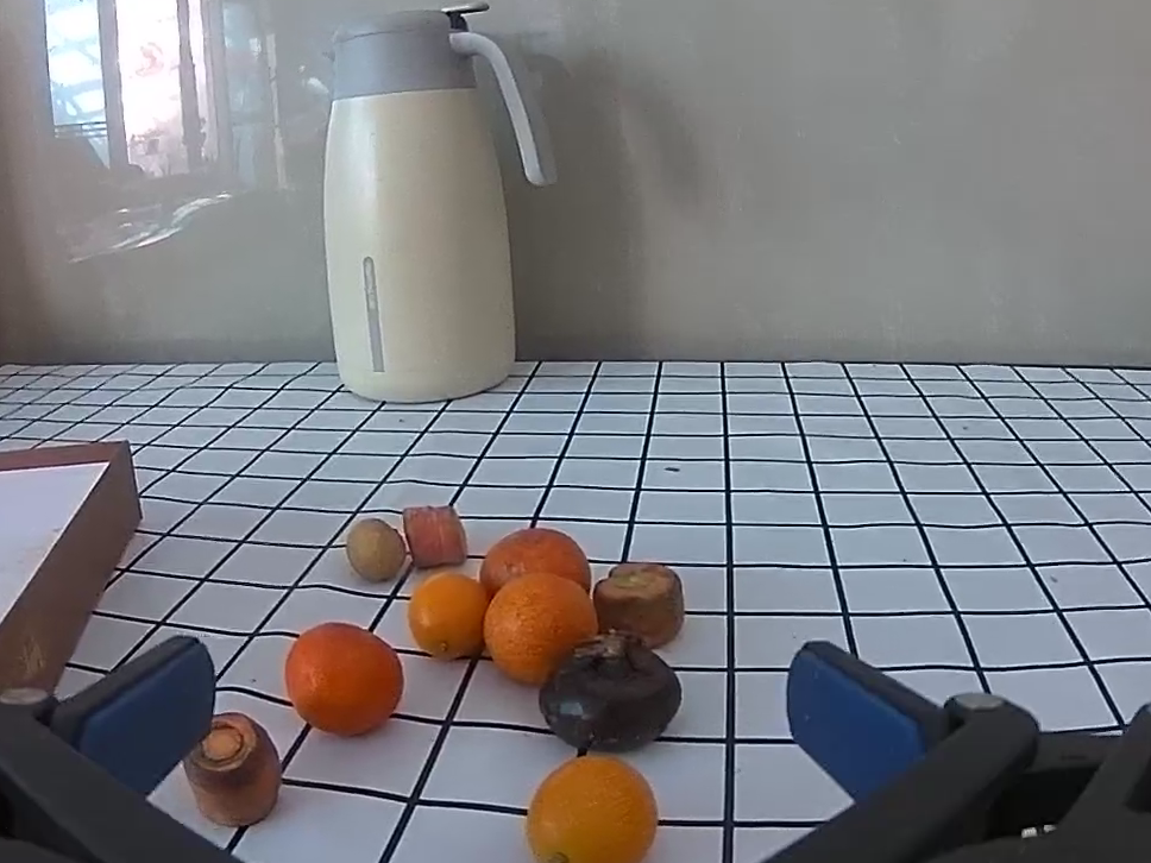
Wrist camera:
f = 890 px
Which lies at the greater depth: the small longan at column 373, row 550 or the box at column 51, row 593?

The small longan.

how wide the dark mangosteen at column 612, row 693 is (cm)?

Approximately 4.1 centimeters.

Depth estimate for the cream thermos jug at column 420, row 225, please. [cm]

Approximately 59.0 centimeters.

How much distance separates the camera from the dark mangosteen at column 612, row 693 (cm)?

Approximately 27.1 centimeters.

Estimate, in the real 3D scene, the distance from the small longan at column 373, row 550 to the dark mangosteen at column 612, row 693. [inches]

Approximately 5.9 inches.

